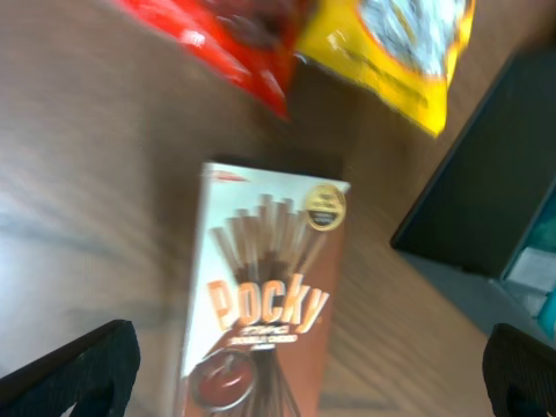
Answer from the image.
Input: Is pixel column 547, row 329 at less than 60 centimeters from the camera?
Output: yes
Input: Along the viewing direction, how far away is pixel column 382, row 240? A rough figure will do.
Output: About 25 centimeters.
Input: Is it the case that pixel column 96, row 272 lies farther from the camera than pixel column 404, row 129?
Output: no
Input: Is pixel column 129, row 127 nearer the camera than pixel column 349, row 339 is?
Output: yes
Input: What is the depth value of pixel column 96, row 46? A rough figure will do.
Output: Estimated at 17 centimeters.
